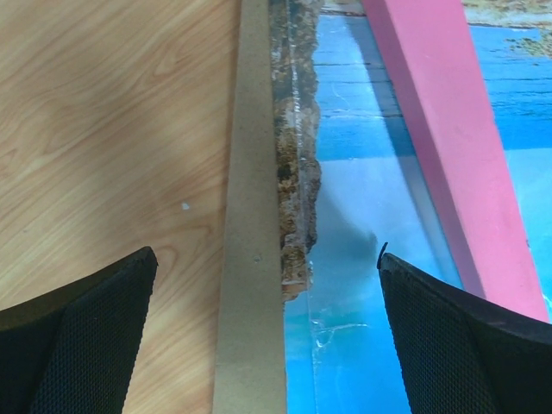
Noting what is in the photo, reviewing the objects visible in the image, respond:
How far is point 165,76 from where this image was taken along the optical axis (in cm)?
13.8

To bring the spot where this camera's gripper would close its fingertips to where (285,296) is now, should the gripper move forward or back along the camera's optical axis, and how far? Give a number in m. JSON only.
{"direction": "forward", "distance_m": 0.018}

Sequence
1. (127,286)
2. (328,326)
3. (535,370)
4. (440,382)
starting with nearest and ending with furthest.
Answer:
1. (535,370)
2. (440,382)
3. (127,286)
4. (328,326)

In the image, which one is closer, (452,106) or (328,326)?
(452,106)

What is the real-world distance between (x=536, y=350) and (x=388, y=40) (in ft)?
0.350

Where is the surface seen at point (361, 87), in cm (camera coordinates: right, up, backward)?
(3.2, 4.5, -14.2)

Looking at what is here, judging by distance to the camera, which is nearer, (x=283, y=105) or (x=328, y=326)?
(x=283, y=105)

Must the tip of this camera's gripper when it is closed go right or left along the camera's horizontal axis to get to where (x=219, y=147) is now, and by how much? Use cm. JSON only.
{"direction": "left", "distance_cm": 1.8}

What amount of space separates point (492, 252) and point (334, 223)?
2.41 inches

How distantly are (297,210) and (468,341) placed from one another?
8.6cm

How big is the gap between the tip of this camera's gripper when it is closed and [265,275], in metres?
0.019

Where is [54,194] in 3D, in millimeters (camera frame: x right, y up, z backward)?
(-90, 5, -149)

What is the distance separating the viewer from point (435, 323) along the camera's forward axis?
0.324 ft

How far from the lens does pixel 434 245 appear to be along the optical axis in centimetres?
16.2

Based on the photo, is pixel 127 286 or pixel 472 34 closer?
pixel 127 286

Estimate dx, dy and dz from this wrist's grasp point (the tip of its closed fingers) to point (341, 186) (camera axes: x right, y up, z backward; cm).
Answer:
(3.1, 2.8, -0.4)

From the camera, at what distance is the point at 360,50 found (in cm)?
13.8

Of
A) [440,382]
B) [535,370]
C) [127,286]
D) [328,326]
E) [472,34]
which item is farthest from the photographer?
[328,326]

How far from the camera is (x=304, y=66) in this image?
139mm

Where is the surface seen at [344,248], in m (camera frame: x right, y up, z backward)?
(0.029, -0.018, -0.162)

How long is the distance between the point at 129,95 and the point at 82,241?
6.5cm

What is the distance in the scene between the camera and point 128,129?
143 mm

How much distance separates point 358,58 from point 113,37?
90 mm

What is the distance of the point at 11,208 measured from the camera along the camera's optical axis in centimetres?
14.9

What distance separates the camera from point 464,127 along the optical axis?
0.133 metres

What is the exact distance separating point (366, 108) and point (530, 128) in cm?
6.7

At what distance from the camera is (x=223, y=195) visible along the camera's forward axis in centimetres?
15.3
